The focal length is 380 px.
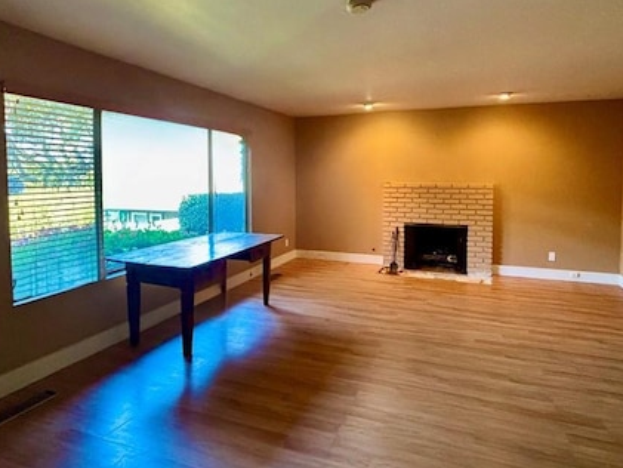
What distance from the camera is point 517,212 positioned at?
5.51 m

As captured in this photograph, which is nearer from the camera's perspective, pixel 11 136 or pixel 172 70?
pixel 11 136

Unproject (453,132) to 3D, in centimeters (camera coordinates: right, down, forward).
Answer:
(215, -156, 561)

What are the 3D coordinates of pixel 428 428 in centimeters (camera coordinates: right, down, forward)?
(68, 110, 236)

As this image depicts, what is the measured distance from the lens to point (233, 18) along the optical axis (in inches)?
90.0

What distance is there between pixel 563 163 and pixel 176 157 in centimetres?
507

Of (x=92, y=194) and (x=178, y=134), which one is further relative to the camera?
(x=178, y=134)

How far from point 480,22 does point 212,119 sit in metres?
3.13

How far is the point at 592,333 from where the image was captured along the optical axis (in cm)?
363

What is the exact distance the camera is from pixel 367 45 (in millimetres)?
2778

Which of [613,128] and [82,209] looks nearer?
[82,209]

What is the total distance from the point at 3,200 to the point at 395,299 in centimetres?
383

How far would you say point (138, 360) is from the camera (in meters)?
3.18

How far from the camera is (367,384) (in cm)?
283

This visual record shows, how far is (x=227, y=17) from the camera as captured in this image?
2265 mm

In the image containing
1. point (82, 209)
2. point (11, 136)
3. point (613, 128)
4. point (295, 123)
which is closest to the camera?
point (11, 136)

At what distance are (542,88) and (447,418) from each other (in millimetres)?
3789

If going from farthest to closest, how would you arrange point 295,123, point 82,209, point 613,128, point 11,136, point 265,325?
point 295,123, point 613,128, point 265,325, point 82,209, point 11,136

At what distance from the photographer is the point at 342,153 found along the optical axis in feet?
20.7

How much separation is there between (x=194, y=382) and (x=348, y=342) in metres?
1.31

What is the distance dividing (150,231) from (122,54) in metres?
1.73

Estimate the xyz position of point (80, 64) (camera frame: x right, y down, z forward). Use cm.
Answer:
(-182, -134, 288)

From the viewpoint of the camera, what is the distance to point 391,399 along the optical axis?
2657mm
